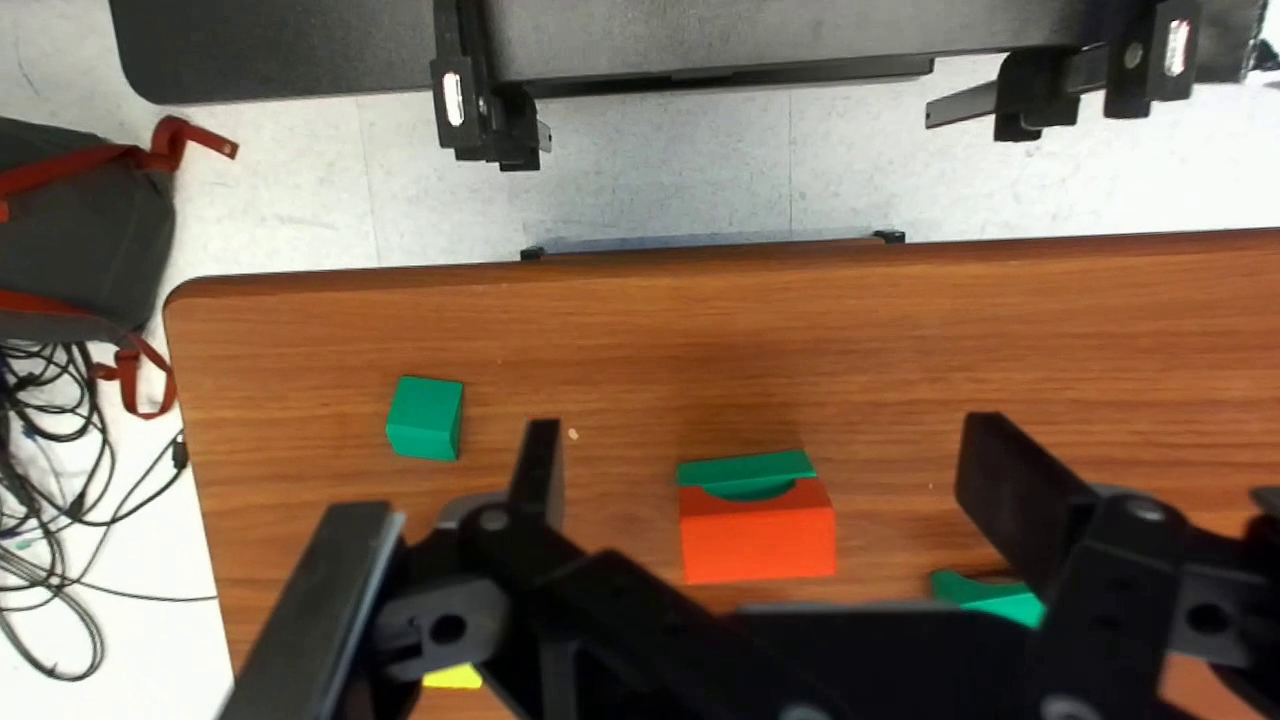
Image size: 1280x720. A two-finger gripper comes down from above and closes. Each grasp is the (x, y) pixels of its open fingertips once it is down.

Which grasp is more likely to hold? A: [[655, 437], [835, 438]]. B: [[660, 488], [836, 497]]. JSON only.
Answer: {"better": "B", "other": "slips"}

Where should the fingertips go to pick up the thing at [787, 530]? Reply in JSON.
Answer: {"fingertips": [[660, 476], [839, 544]]}

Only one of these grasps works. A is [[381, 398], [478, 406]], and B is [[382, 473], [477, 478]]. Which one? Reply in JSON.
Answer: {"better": "A", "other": "misses"}

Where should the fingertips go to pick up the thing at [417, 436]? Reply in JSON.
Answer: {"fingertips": [[375, 416], [484, 425]]}

